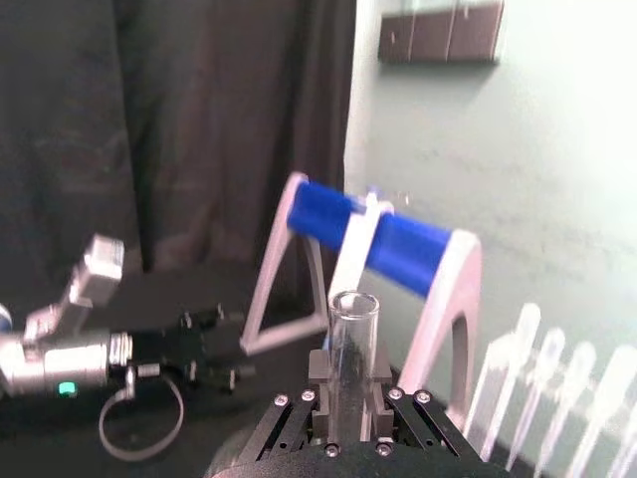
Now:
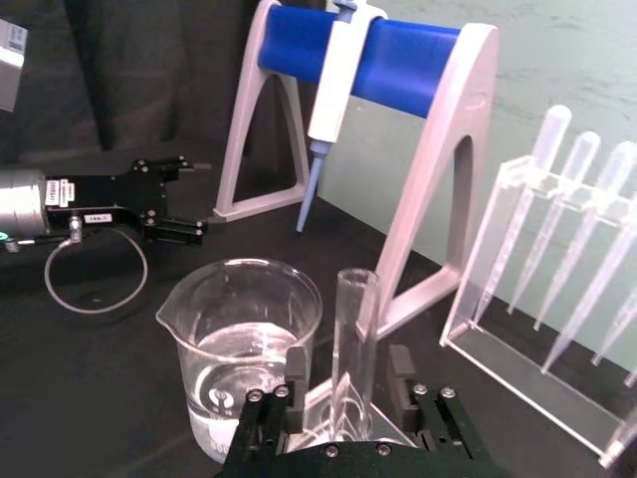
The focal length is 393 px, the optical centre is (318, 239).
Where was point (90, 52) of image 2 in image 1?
[145, 195]
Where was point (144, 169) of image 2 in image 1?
[189, 325]
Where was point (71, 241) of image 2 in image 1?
[126, 395]
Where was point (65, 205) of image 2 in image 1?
[124, 361]
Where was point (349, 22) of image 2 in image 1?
[364, 215]
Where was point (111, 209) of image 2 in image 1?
[160, 361]
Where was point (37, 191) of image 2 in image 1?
[104, 349]
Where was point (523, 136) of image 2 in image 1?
[521, 274]
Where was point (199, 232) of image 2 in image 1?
[232, 385]
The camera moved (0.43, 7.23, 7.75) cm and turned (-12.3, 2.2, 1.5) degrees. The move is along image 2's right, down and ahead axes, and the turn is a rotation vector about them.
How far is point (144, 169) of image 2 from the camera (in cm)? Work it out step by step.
Same point in image 1: (189, 325)
Lens distortion: small
Corrected for the turn = (189, 325) rotated by (12.3, -2.2, -1.5) degrees = (177, 243)
Disparity in y = 243 - 169 = 74 px
Pixels from centre = 243 - 239 = 4 px
Depth = (focal length * move down - pixels from centre * move ahead) / disparity = (393 * 7.23 - 4 * 7.75) / 74 = (2841.39 - 31) / 74 = 2810.39 / 74 = 38.0 cm
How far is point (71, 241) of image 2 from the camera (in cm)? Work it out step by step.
Same point in image 1: (126, 395)
Lens distortion: small
Corrected for the turn = (126, 395) rotated by (12.3, -2.2, -1.5) degrees = (122, 311)
Disparity in y = 311 - 241 = 70 px
Pixels from centre = 311 - 239 = 72 px
Depth = (focal length * move down - pixels from centre * move ahead) / disparity = (393 * 7.23 - 72 * 7.75) / 70 = (2841.39 - 558) / 70 = 2283.39 / 70 = 32.6 cm
